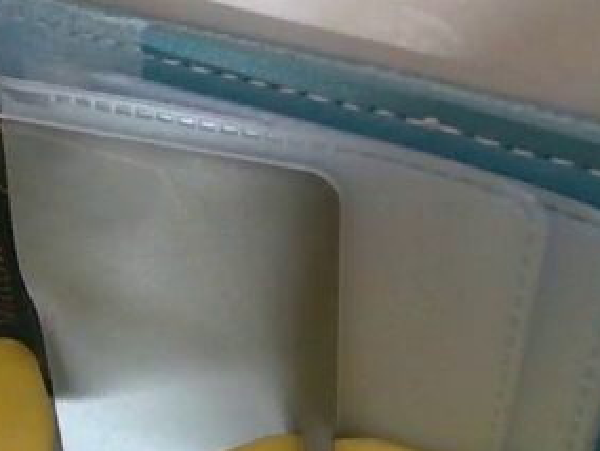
The surface at (415, 319) is at a depth of 0.078m.
Along the camera's viewing axis, the surface at (38, 131) is 0.083m out.
Taking depth into account, the surface at (415, 319) and the surface at (238, 209) are 0.020m apart.
From the lens, the surface at (238, 209) is about 0.080m away.
The camera sees the surface at (483, 241) at a depth of 0.071m.
The distance separating the surface at (38, 131) and the surface at (104, 182) is roughly 0.008m.
The surface at (255, 226) lies at roughly 0.080m from the camera.
